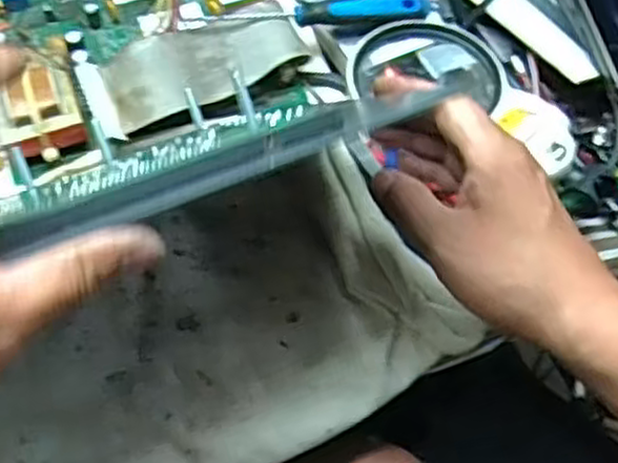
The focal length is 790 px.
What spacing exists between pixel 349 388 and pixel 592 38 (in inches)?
10.46

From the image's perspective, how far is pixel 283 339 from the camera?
0.41 metres

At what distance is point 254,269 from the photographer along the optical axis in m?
0.44

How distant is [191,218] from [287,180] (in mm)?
60

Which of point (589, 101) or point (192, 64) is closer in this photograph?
point (192, 64)

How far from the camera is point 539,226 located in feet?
1.15

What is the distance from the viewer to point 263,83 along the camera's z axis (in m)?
0.50

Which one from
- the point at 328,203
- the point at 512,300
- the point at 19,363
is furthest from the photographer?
the point at 328,203

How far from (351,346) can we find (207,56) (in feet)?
0.66

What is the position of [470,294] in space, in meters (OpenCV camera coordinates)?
(0.072, 0.028, 0.356)

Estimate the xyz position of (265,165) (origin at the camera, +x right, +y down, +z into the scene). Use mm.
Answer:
(-15, -23, 273)

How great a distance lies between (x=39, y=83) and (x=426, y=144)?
227 mm

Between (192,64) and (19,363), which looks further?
(192,64)

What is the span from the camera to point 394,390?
41.3 cm

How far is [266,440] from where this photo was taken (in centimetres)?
39.7

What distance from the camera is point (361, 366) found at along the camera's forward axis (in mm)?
406

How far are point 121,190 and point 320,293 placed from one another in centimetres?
16.9

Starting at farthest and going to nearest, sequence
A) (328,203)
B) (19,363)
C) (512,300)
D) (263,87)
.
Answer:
(263,87) → (328,203) → (19,363) → (512,300)

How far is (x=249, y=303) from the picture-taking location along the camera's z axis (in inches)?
16.63

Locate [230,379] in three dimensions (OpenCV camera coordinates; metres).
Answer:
(-0.040, 0.075, 0.400)

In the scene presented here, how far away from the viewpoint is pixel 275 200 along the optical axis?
1.500 feet

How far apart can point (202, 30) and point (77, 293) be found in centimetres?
27.4

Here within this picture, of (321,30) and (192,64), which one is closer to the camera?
(192,64)
